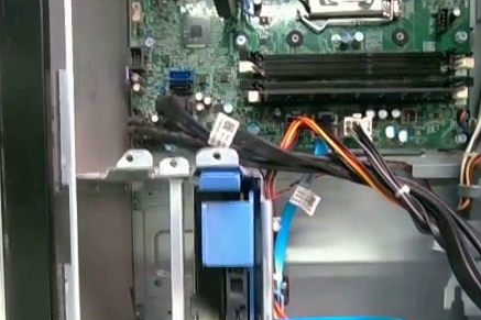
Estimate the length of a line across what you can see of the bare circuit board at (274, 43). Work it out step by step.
Real span ≈ 24.3 cm
Edge pixels: (130, 43), (469, 43)
Span in the image = 469 - 130 = 339 px
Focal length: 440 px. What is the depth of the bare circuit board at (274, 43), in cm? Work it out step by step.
Distance = focal length × real span / span in the image = 440 × 24.3 / 339 = 31.5 cm
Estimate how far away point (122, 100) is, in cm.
30.3
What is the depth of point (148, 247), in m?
0.34
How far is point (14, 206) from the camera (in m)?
0.17
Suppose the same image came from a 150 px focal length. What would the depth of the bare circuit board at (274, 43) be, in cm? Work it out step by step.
Distance = focal length × real span / span in the image = 150 × 24.3 / 339 = 10.8 cm
